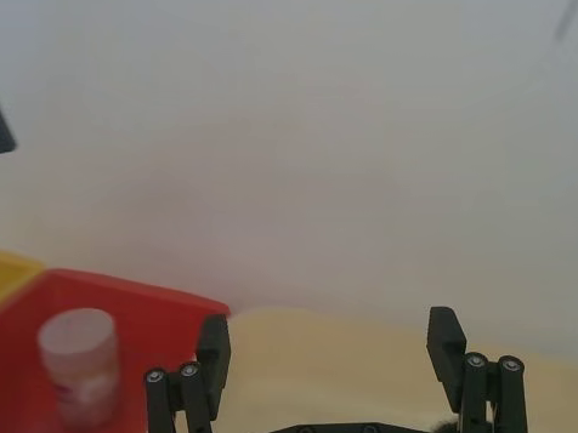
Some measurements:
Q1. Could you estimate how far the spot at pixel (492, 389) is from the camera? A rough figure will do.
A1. Around 14 cm.

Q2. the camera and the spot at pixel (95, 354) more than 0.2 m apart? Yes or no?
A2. Yes.

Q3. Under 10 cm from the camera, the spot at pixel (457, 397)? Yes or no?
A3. No.

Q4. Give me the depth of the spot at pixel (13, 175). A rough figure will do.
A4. Around 47 cm.

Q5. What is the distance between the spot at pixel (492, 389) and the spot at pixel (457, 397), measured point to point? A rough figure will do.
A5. Around 1 cm.

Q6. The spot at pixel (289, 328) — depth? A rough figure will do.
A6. Around 37 cm.

